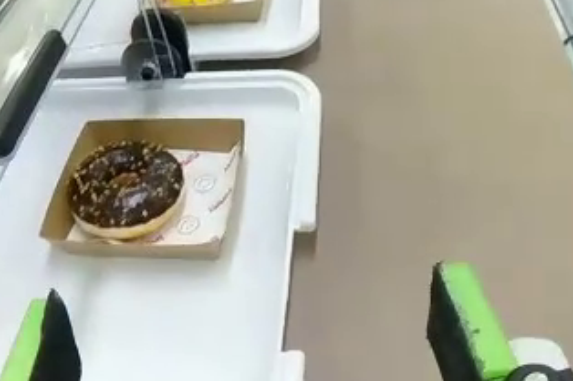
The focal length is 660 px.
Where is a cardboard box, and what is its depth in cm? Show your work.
Location: (197, 230)
Edges: (55, 188), (239, 188)
Span in the image = 239 - 55 = 184 px
Actual span ≈ 14.6 cm
Distance from the camera = focal length · actual span / span in the image = 660 · 14.6 / 184 = 52.4 cm
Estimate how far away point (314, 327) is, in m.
0.423
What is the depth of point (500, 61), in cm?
59.5
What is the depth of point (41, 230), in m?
0.488
